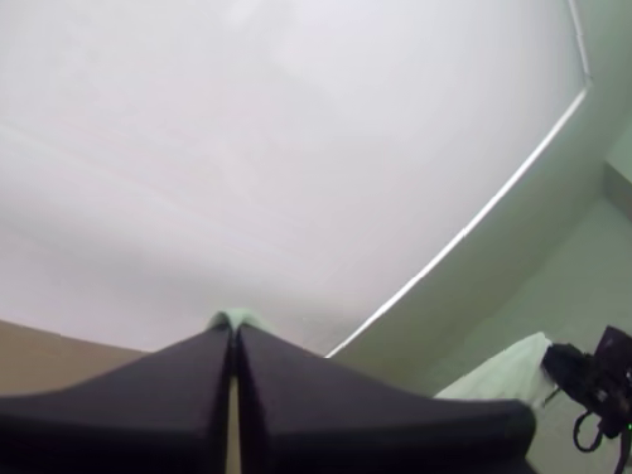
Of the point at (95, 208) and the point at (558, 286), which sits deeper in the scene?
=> the point at (558, 286)
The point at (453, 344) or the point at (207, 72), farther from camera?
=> the point at (453, 344)
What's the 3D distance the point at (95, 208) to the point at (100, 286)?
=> 18.9 cm
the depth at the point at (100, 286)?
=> 75.8 cm
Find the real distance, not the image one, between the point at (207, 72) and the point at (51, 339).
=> 49.6 cm
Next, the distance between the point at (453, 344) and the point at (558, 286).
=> 60.5 cm
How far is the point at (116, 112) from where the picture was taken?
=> 56.3 cm
